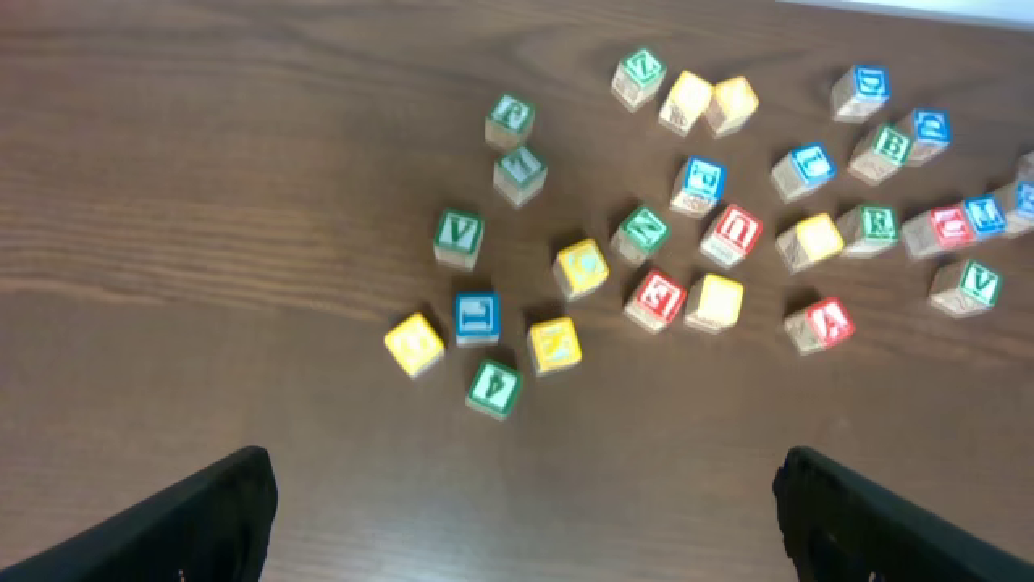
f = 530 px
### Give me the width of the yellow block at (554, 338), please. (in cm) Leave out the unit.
3

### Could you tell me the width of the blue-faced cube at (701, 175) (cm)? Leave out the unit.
4

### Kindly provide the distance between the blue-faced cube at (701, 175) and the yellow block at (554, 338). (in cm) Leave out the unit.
18

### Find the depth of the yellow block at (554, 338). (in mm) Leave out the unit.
364

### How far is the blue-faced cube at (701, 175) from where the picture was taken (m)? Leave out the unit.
0.41

